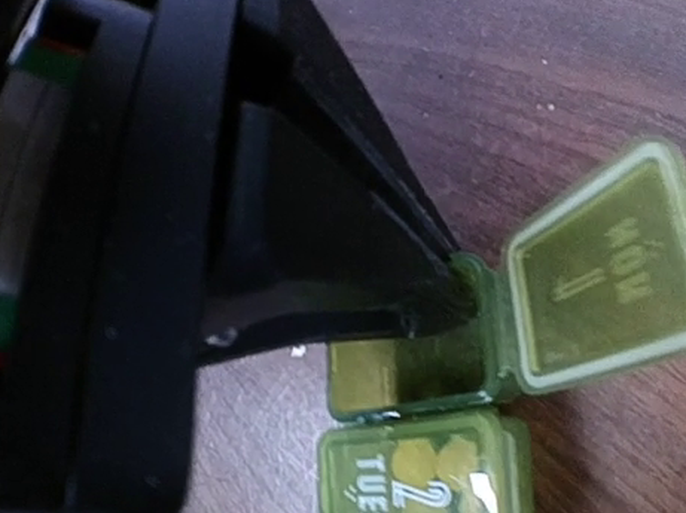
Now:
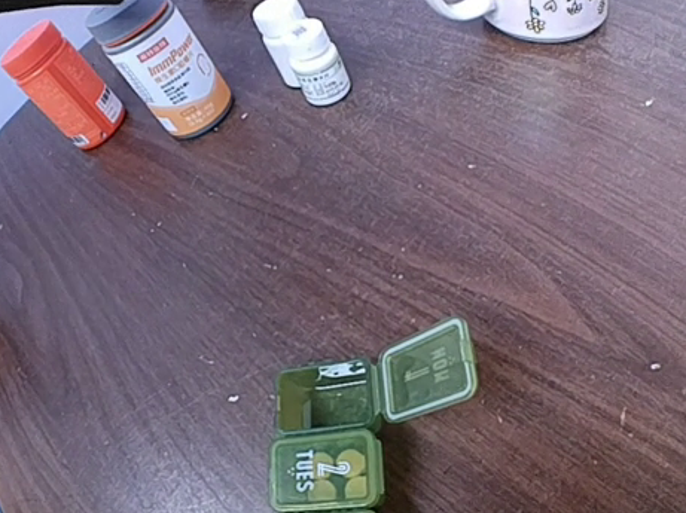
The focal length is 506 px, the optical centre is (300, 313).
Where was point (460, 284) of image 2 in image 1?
[659, 109]
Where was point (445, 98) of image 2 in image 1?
out of view
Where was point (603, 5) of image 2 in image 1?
out of view
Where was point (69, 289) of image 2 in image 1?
hidden
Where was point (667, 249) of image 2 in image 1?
out of view
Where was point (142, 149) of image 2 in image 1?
hidden
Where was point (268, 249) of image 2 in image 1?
hidden
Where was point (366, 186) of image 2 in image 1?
out of view
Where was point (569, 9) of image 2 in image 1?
out of view
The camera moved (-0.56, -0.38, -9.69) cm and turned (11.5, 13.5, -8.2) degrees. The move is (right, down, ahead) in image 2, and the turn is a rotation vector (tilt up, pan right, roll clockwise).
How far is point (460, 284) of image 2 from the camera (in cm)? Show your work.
Same point in image 1: (659, 109)
Lens distortion: too large to triangulate
Estimated depth ≈ 21.1 cm
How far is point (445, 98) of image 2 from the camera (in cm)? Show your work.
Same point in image 1: out of view, so can't triangulate
Estimated depth ≈ 26.3 cm
